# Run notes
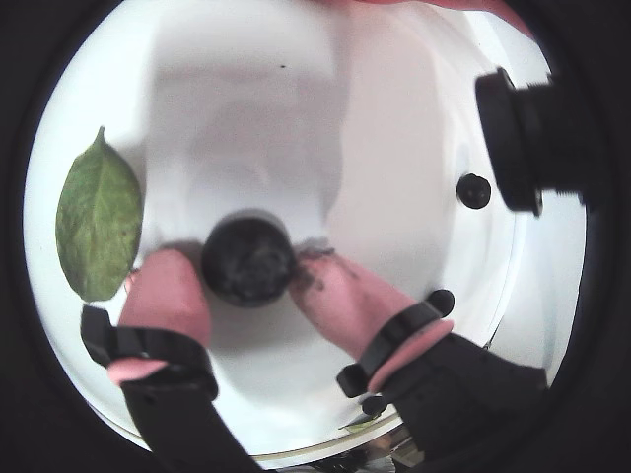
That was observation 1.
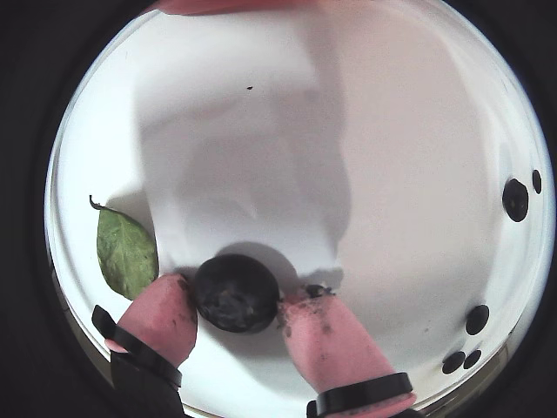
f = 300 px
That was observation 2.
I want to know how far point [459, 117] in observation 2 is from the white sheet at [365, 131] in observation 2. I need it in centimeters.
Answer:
about 3.5 cm
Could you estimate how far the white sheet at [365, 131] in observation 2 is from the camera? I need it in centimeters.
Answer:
about 11.1 cm
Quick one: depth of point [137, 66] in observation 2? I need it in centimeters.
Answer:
about 10.5 cm
